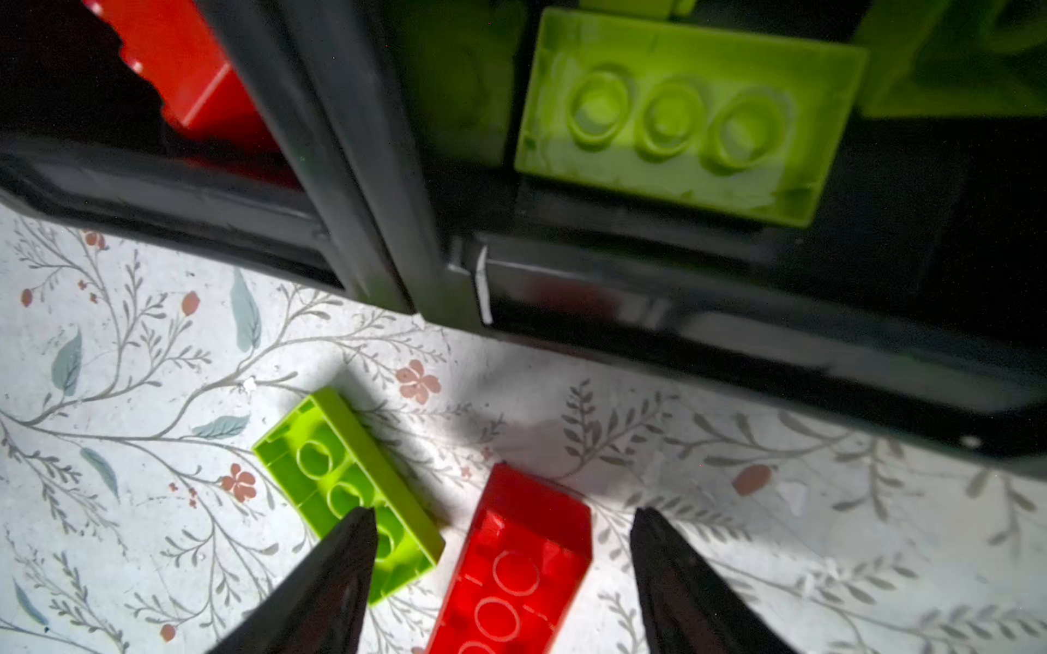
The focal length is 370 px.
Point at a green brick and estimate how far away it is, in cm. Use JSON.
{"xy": [318, 453], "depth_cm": 12.3}
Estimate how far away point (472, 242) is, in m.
0.06
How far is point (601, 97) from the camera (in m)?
0.08
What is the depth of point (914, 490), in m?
0.10
